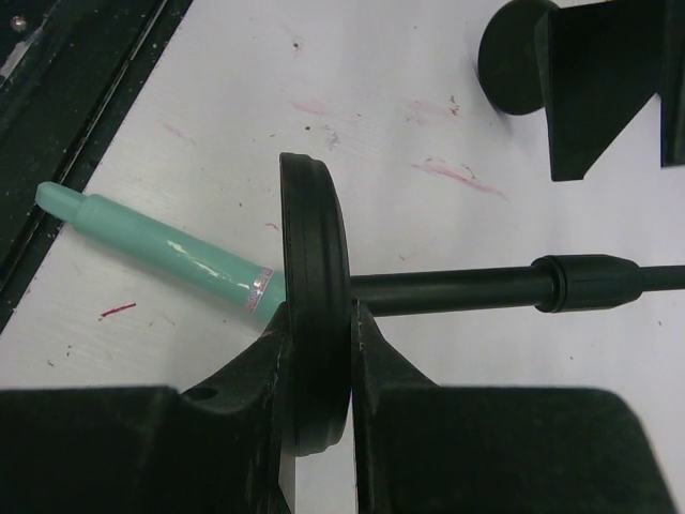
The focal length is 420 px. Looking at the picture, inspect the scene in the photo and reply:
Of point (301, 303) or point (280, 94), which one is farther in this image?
point (280, 94)

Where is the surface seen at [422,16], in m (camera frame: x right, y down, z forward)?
(0.089, -0.280, 0.481)

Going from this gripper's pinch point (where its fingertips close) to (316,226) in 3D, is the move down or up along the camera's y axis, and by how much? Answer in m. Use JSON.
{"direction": "up", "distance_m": 0.029}

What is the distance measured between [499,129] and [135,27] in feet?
1.241

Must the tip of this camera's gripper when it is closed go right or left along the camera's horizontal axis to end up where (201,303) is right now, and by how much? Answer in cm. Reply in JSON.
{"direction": "left", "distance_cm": 10.5}

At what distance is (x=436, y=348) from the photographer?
1.225 feet

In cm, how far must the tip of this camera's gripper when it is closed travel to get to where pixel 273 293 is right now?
15.9

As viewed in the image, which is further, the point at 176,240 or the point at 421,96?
the point at 421,96

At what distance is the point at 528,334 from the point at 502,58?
0.288m

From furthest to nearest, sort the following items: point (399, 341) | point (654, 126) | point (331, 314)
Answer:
point (654, 126) → point (399, 341) → point (331, 314)

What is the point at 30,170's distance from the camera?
1.028 ft

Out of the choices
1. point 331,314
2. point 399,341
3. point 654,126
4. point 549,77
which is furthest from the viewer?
point 654,126

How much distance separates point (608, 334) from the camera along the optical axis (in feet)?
1.434

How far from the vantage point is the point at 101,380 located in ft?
0.953

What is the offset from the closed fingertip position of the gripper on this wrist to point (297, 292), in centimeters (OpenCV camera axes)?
(-0.7, -1.1, -3.7)

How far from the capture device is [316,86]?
41.1cm

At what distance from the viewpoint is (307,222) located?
0.380 feet

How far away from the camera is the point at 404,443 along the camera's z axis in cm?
3.3

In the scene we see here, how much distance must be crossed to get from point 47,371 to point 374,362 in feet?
0.945

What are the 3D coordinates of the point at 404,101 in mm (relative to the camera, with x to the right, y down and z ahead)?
(61, -165, 439)

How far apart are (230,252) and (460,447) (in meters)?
0.327

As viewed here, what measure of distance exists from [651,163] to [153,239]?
589mm

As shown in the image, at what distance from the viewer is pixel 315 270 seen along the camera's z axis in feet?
0.365

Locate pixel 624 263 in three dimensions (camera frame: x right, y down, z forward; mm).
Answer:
(118, 2, 176)

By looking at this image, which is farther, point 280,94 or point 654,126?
point 654,126

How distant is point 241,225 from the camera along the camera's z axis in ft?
1.150

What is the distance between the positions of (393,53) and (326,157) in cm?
15.8
